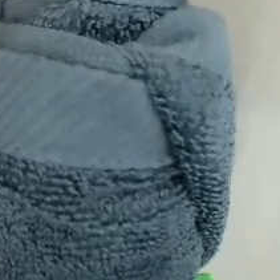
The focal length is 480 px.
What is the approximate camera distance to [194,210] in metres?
0.124

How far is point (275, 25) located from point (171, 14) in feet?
0.375

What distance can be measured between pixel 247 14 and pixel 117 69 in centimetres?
12.0

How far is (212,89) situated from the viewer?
0.113 meters

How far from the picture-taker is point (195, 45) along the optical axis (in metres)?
0.114

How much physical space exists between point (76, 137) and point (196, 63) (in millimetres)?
33

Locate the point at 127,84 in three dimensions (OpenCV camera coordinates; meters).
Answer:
(-0.002, -0.012, 0.105)

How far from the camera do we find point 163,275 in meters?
0.123

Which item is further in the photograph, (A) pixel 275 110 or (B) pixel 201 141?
(A) pixel 275 110

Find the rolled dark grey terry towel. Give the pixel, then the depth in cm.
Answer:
[87, 235], 11.2 cm

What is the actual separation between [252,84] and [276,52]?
20 mm

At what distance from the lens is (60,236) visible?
0.111 m

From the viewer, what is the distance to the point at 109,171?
0.109 meters

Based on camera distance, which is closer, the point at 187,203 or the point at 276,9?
the point at 187,203

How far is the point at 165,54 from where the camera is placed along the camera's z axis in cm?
10.8

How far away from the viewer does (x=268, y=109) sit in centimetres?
22.2

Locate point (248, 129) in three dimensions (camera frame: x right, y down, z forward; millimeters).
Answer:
(50, -5, 219)
